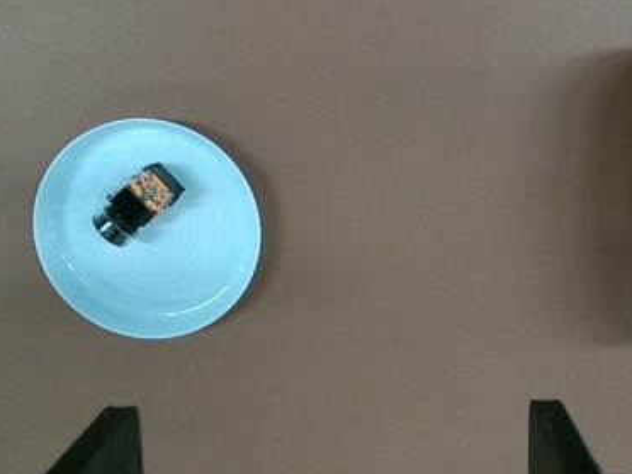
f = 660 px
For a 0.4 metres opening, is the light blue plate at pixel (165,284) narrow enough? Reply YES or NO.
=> YES
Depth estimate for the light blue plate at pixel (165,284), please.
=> 557 millimetres
